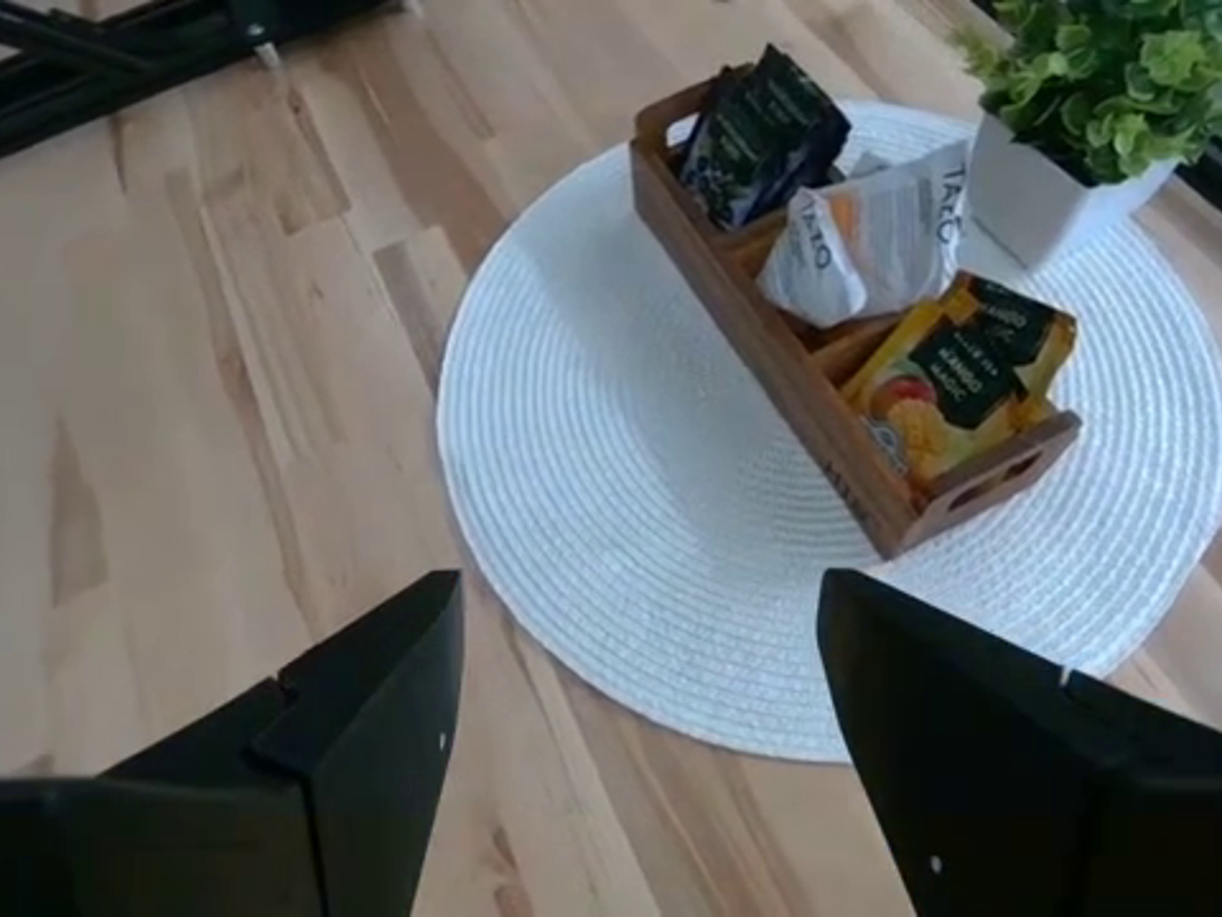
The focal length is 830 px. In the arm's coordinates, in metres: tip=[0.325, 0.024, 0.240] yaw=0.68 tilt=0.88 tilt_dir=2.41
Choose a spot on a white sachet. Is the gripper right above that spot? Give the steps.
White sachet: at (864, 253)
Where the gripper would land: (728, 810)
Gap right in the image ≈ 0.081 m
Gap up in the image ≈ 0.225 m
Image right, in the arm's axes = (cos(yaw), sin(yaw)) = (cos(0.68), sin(0.68)) = (0.778, 0.629)
Image up, in the arm's axes = (-sin(yaw), cos(yaw)) = (-0.629, 0.778)
Move = gap right × image right + gap up × image up = 0.081 × (0.778, 0.629) + 0.225 × (-0.629, 0.778) = (-0.079, 0.226) m
Goal = tip + move = (0.325, 0.024) + (-0.079, 0.226) = (0.246, 0.250) m
Distance to move = √((-0.079)² + 0.226²) = 0.239 m
Lined up (within 0.02 m)? 0.239 ≥ 0.02, so no
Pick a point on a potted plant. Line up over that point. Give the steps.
Potted plant: at (1108, 100)
Where the gripper would land: (728, 810)
Gap right in the image ≈ 0.173 m
Gap up in the image ≈ 0.246 m
Image right, in the arm's axes = (cos(yaw), sin(yaw)) = (cos(0.68), sin(0.68)) = (0.778, 0.629)
Image up, in the arm's axes = (-sin(yaw), cos(yaw)) = (-0.629, 0.778)
Move = gap right × image right + gap up × image up = 0.173 × (0.778, 0.629) + 0.246 × (-0.629, 0.778) = (-0.020, 0.300) m
Goal = tip + move = (0.325, 0.024) + (-0.020, 0.300) = (0.305, 0.324) m
Distance to move = √((-0.020)² + 0.300²) = 0.301 m
Lined up before the move (within 0.02 m)? 0.301 ≥ 0.02, so no
